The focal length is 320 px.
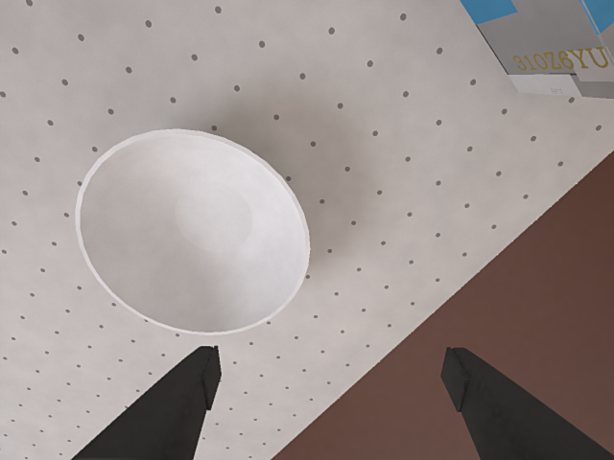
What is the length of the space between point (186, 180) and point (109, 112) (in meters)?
0.072

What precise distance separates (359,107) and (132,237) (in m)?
0.204

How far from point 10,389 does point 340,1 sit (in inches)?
20.16

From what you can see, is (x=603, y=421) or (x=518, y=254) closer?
(x=518, y=254)

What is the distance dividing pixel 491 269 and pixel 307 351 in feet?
3.225

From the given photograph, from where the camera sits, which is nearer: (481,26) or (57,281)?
(481,26)

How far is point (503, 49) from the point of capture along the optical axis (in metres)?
0.210

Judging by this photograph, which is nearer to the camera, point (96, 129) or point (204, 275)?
point (96, 129)

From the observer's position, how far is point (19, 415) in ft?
1.263

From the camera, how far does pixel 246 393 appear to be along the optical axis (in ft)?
1.215

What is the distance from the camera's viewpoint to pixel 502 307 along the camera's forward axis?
116.7 centimetres

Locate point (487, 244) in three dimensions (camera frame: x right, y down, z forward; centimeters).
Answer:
(16.2, 1.3, 28.9)

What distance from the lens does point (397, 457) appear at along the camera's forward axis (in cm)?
155.4

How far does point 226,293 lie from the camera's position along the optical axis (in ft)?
0.922

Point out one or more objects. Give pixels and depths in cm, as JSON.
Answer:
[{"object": "bowl", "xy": [192, 232], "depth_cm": 27.8}]

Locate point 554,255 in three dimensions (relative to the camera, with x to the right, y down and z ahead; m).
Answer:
(0.827, 0.085, 1.075)

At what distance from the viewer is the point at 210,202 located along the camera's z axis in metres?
0.266

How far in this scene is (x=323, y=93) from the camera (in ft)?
0.769
